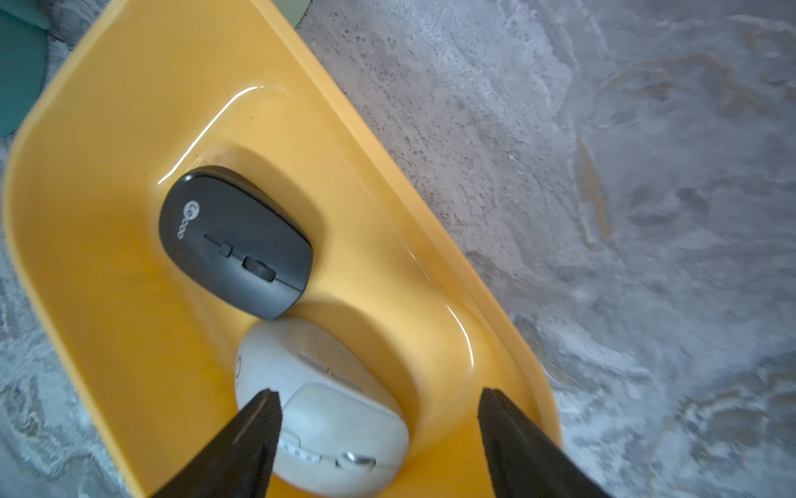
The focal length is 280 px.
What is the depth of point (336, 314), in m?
0.164
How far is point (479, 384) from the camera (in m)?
0.149
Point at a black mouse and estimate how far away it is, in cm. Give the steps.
Location: (230, 239)
Edges: (169, 191), (303, 291)
Size in the image = sqrt((303 - 169)^2 + (291 - 191)^2) = 167 px
Physical size: about 8.6 cm
Depth = focal length * physical size / size in the image = 280 * 8.6 / 167 = 14.4 cm
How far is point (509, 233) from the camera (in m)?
0.145
